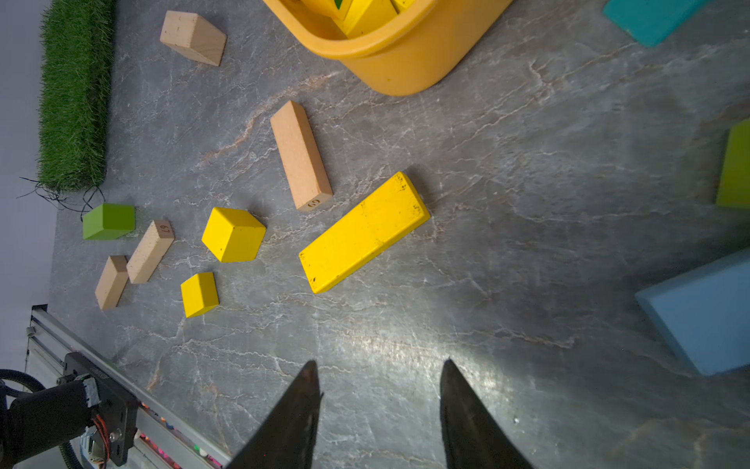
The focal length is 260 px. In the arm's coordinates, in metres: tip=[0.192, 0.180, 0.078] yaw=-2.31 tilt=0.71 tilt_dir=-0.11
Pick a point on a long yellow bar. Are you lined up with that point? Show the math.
Long yellow bar: at (364, 233)
Spot straight below the gripper: (430, 331)
Gap right in the picture ≈ -0.035 m
Gap up in the picture ≈ 0.053 m
Picture right, in the arm's axes = (cos(yaw), sin(yaw)) = (cos(-2.31), sin(-2.31)) = (-0.674, -0.739)
Picture up, in the arm's axes = (-sin(yaw), cos(yaw)) = (0.739, -0.674)
Move = gap right × picture right + gap up × picture up = -0.035 × (-0.674, -0.739) + 0.053 × (0.739, -0.674) = (0.063, -0.010) m
New position = tip + move = (0.192, 0.180) + (0.063, -0.010) = (0.255, 0.170) m
Length of the move = √(0.063² + (-0.010)²) = 0.064 m
Lined up (within 0.02 m)? 0.064 ≥ 0.02, so no
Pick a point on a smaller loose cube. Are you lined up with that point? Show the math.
Smaller loose cube: at (198, 294)
Spot straight below the gripper: (430, 331)
Gap right in the picture ≈ -0.206 m
Gap up in the picture ≈ 0.007 m
Picture right, in the arm's axes = (cos(yaw), sin(yaw)) = (cos(-2.31), sin(-2.31)) = (-0.674, -0.739)
Picture up, in the arm's axes = (-sin(yaw), cos(yaw)) = (0.739, -0.674)
Move = gap right × picture right + gap up × picture up = -0.206 × (-0.674, -0.739) + 0.007 × (0.739, -0.674) = (0.144, 0.148) m
New position = tip + move = (0.192, 0.180) + (0.144, 0.148) = (0.336, 0.328) m
Length of the move = √(0.144² + 0.148²) = 0.206 m
Lined up (within 0.02 m)? 0.206 ≥ 0.02, so no
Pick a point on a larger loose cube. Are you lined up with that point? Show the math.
Larger loose cube: at (233, 235)
Spot straight below the gripper: (430, 331)
Gap right in the picture ≈ -0.141 m
Gap up in the picture ≈ 0.054 m
Picture right, in the arm's axes = (cos(yaw), sin(yaw)) = (cos(-2.31), sin(-2.31)) = (-0.674, -0.739)
Picture up, in the arm's axes = (-sin(yaw), cos(yaw)) = (0.739, -0.674)
Move = gap right × picture right + gap up × picture up = -0.141 × (-0.674, -0.739) + 0.054 × (0.739, -0.674) = (0.135, 0.068) m
New position = tip + move = (0.192, 0.180) + (0.135, 0.068) = (0.327, 0.248) m
Length of the move = √(0.135² + 0.068²) = 0.151 m
Lined up (within 0.02 m)? 0.151 ≥ 0.02, so no
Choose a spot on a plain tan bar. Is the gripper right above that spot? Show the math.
Plain tan bar: at (299, 157)
Spot straight below the gripper: (430, 331)
Gap right in the picture ≈ -0.088 m
Gap up in the picture ≈ 0.105 m
Picture right, in the arm's axes = (cos(yaw), sin(yaw)) = (cos(-2.31), sin(-2.31)) = (-0.674, -0.739)
Picture up, in the arm's axes = (-sin(yaw), cos(yaw)) = (0.739, -0.674)
Move = gap right × picture right + gap up × picture up = -0.088 × (-0.674, -0.739) + 0.105 × (0.739, -0.674) = (0.137, -0.006) m
New position = tip + move = (0.192, 0.180) + (0.137, -0.006) = (0.329, 0.174) m
Length of the move = √(0.137² + (-0.006)²) = 0.137 m
Lined up (within 0.02 m)? 0.137 ≥ 0.02, so no
